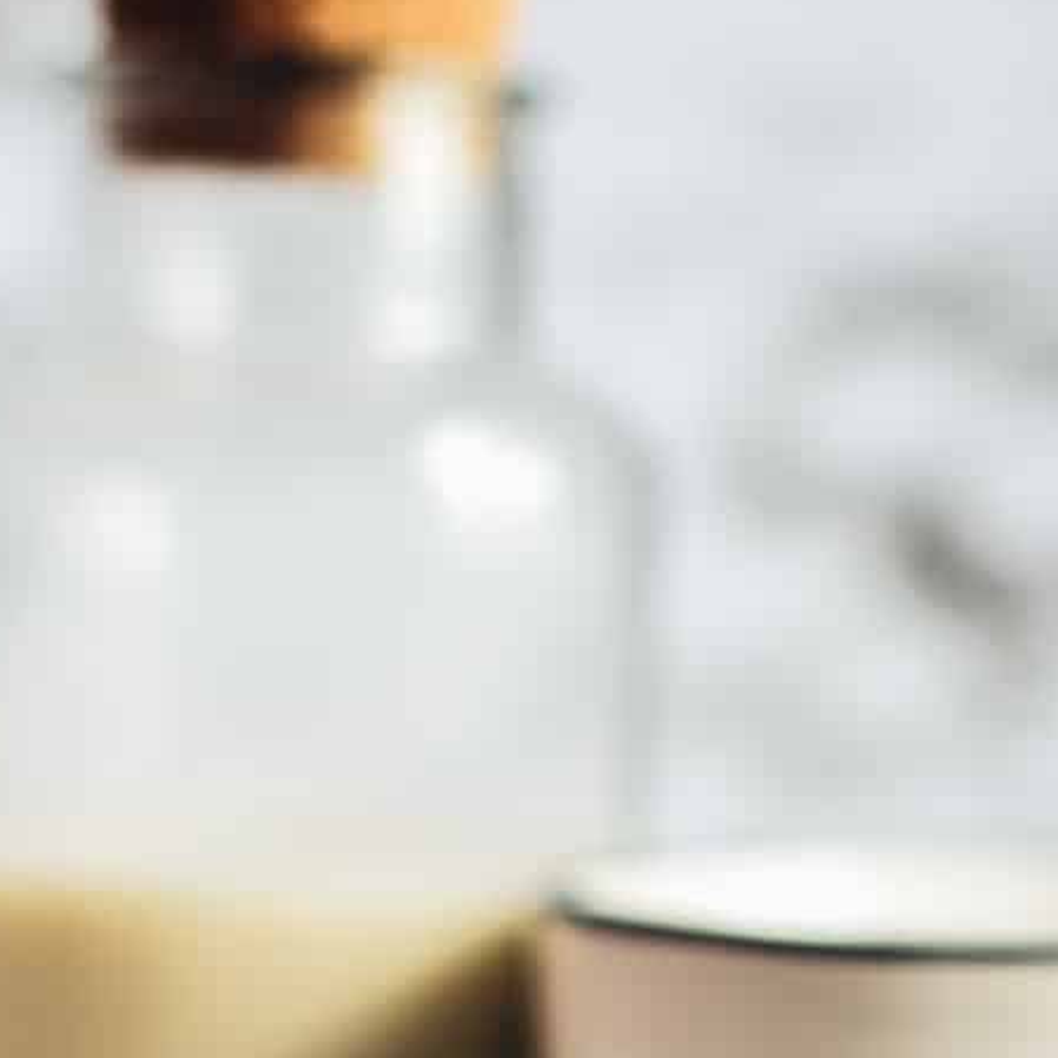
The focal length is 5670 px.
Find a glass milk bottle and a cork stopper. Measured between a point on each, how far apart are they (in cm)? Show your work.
Glass milk bottle: pixel (255, 712), depth ~ 61.9 cm
Cork stopper: pixel (288, 53), depth ~ 59.4 cm
Offset across the image ~ 6.8 cm
Depth offset = 61.9 - 59.4 = 2.5 cm
Total distance = sqrt(offset across the image**2 + depth offset**2) = sqrt(6.8**2 + 2.5**2) = 7.2 cm
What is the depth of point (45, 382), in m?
0.63
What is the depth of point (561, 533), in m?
0.63
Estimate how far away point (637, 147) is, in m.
0.82
